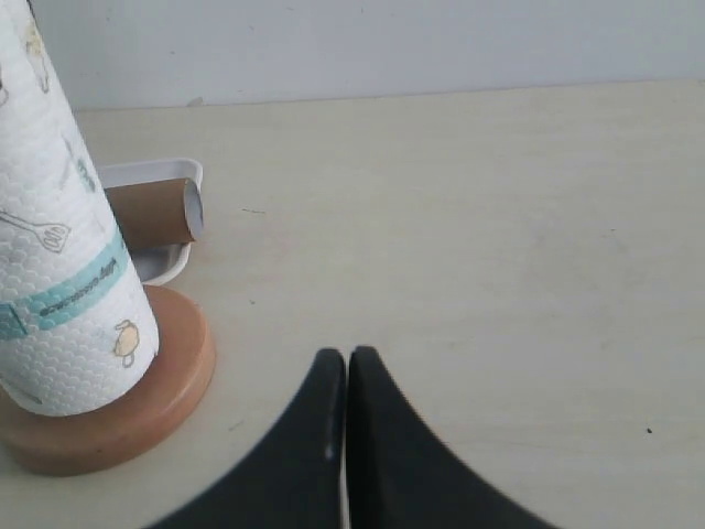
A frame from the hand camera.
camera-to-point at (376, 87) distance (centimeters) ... 64.7
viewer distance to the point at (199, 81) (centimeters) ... 65.4
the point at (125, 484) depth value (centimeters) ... 28.0
